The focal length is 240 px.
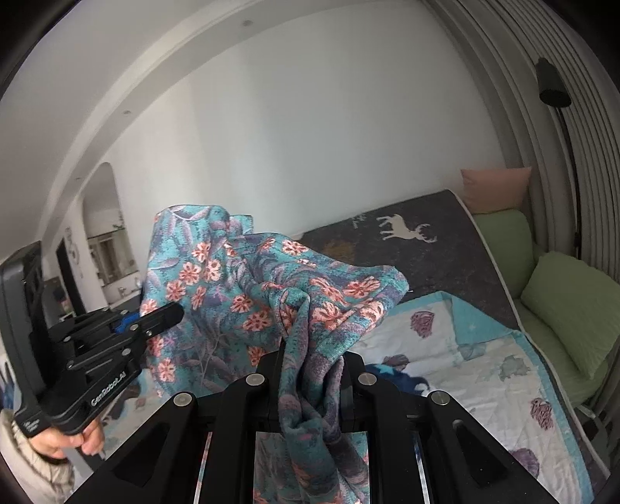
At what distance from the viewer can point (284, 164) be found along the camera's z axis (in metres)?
1.204

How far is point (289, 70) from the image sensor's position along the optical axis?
1012 millimetres

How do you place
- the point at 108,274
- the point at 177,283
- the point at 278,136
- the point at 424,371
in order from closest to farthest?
1. the point at 177,283
2. the point at 424,371
3. the point at 278,136
4. the point at 108,274

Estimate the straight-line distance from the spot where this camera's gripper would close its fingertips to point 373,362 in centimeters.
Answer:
68.0

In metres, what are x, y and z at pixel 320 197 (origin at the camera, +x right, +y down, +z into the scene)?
(0.050, -0.394, 1.213)

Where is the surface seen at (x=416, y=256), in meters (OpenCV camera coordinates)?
(0.434, -0.063, 0.917)

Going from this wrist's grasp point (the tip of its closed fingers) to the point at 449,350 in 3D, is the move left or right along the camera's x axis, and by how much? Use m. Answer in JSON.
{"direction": "right", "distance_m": 0.442}

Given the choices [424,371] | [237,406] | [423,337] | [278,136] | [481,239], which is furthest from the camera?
[278,136]

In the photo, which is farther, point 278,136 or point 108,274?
point 108,274

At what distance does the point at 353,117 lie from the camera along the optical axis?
104.9 cm

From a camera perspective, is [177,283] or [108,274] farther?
[108,274]

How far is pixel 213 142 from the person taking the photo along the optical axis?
123.7 centimetres

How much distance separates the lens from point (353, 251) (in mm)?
1060

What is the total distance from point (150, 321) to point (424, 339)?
78.1 centimetres

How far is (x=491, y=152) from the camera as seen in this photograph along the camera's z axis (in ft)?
3.019

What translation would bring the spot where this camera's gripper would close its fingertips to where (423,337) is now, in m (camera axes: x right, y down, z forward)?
(0.378, 0.183, 0.590)

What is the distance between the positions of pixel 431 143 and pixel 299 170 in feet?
2.387

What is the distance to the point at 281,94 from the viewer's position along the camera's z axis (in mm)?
1072

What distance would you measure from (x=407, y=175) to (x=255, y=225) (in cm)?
87.8

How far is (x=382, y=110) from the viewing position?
39.59 inches

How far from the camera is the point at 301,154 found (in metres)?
1.167

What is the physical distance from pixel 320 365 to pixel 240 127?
4.824ft

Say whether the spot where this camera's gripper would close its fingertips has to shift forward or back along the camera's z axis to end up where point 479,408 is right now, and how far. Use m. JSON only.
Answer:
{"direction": "forward", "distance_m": 0.251}

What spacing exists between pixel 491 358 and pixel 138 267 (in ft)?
7.652

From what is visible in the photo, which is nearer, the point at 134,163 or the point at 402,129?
the point at 402,129

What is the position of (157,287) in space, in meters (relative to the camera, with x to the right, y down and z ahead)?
(-0.124, 0.012, 0.165)

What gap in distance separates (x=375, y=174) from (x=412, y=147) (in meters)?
0.256
